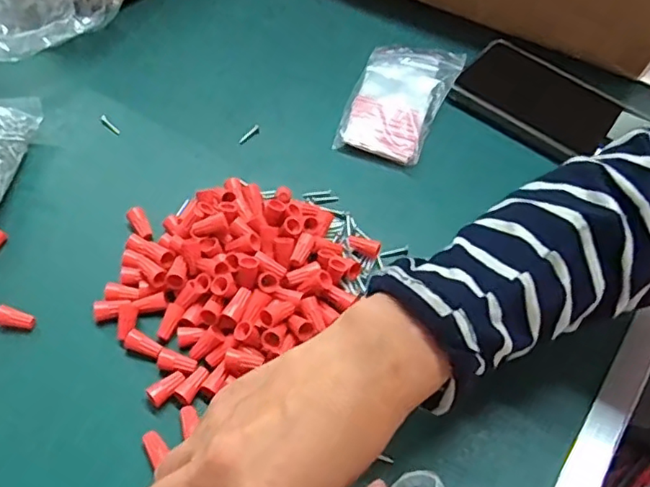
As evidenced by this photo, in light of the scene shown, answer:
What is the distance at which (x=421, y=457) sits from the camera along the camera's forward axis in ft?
1.036

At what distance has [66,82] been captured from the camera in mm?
460

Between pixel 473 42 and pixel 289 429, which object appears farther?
pixel 473 42

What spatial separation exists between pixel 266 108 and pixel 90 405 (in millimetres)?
261

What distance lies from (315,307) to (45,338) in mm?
166

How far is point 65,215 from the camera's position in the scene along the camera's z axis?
1.300ft

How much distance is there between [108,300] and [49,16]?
0.900ft

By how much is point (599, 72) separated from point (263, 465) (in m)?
0.428

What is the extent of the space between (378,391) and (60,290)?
0.747 feet

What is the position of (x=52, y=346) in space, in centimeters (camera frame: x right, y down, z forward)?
(-16.6, 6.4, 33.7)

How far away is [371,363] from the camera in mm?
244

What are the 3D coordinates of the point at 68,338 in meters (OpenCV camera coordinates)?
(-0.158, 0.059, 0.340)

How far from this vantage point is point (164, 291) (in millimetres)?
351

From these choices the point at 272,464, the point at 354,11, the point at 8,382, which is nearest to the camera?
the point at 272,464

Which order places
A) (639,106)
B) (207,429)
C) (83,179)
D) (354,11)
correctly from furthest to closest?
1. (354,11)
2. (639,106)
3. (83,179)
4. (207,429)

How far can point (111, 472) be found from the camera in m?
0.300

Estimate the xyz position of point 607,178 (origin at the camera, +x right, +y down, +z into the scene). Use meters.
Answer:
(0.131, -0.029, 0.278)

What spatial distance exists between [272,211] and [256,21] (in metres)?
0.234

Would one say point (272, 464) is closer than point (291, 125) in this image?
Yes

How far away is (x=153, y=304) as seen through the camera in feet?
1.142

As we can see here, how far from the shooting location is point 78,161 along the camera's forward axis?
422 millimetres

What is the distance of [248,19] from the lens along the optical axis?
1.728ft

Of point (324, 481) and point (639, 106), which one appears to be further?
point (639, 106)
